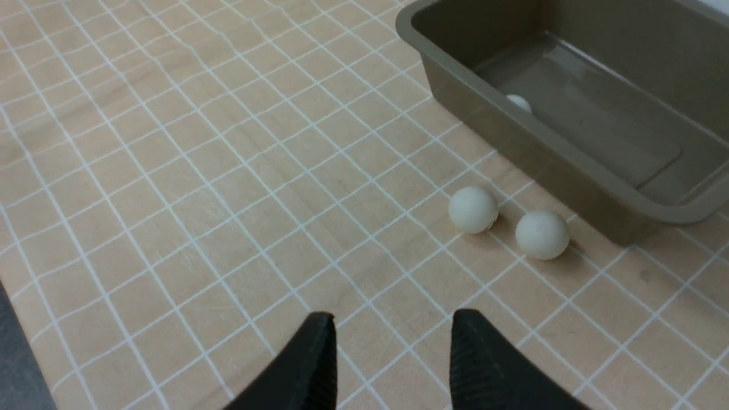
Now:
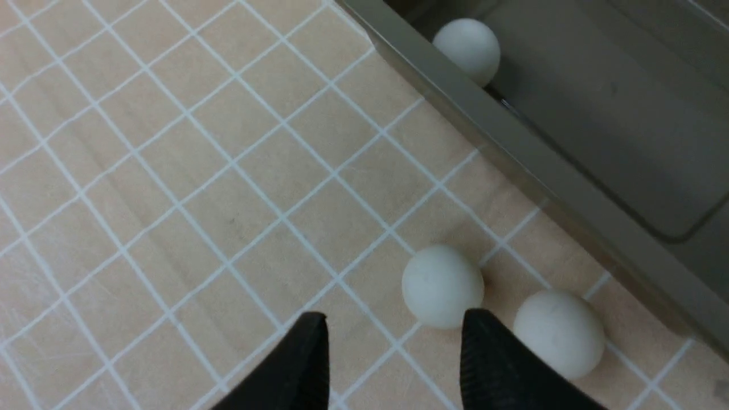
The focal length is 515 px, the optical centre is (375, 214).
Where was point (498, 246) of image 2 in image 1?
[507, 199]
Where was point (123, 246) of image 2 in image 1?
[272, 191]
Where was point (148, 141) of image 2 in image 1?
[288, 137]
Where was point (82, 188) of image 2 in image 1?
[245, 160]
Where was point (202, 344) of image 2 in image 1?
[322, 243]
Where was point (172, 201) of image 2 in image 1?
[303, 169]
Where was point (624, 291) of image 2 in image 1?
[585, 226]
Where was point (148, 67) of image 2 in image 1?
[288, 99]
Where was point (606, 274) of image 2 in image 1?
[574, 215]
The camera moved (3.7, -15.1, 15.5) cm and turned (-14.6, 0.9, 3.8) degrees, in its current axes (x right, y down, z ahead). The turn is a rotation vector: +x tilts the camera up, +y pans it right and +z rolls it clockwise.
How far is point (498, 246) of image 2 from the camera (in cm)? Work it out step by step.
Match in image 1: (507, 199)
Lens distortion: small
Without the rotation = (507, 199) rotated by (14.6, -0.9, -3.8) degrees = (498, 55)
Disparity in y = 55 − 246 = -191 px
Pixels from centre = 55 − 214 = -159 px
Depth = (focal length × move down − pixels from centre × move ahead) ÷ disparity = (515 × (-15.1) − (-159) × 15.5) ÷ (-191) = (-7776.5 − (-2464.5)) ÷ (-191) = -5312 ÷ (-191) = 27.8 cm
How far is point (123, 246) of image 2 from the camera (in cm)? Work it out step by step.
Match in image 1: (272, 191)
Lens distortion: small
Without the rotation = (272, 191) rotated by (14.6, -0.9, -3.8) degrees = (253, 62)
Disparity in y = 62 − 246 = -184 px
Pixels from centre = 62 − 214 = -152 px
Depth = (focal length × move down − pixels from centre × move ahead) ÷ disparity = (515 × (-15.1) − (-152) × 15.5) ÷ (-184) = (-7776.5 − (-2356)) ÷ (-184) = -5420.5 ÷ (-184) = 29.5 cm
